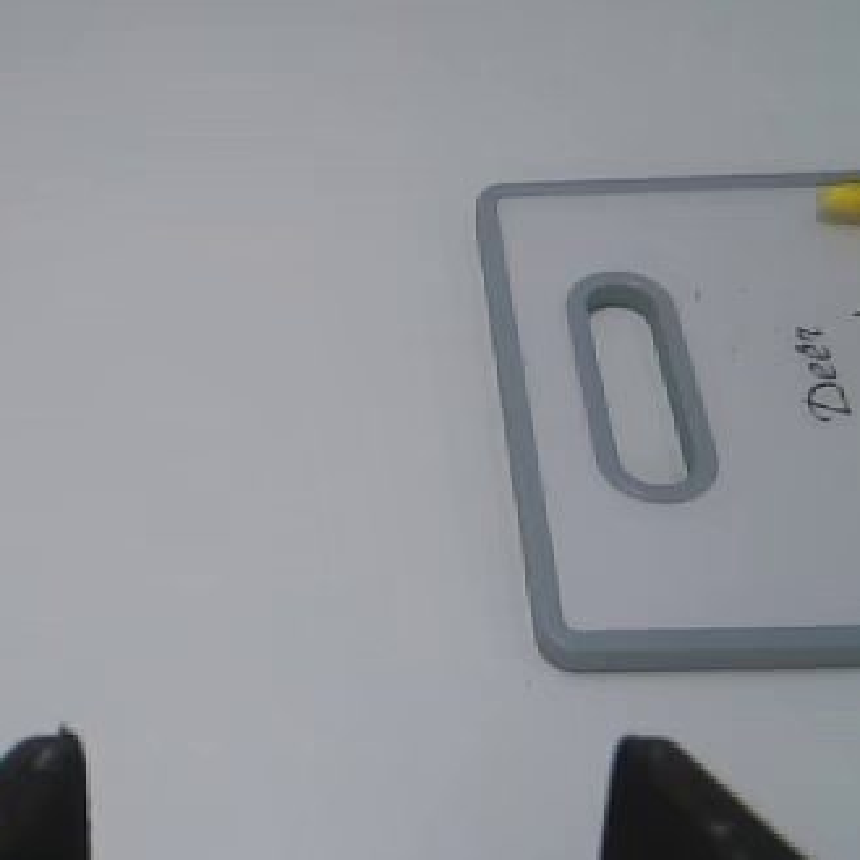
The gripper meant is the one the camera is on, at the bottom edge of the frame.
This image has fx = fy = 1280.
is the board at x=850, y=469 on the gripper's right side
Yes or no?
yes
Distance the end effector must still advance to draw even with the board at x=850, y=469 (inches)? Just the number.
12.1
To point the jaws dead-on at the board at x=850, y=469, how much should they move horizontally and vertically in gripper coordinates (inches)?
6.8 right; 2.7 down
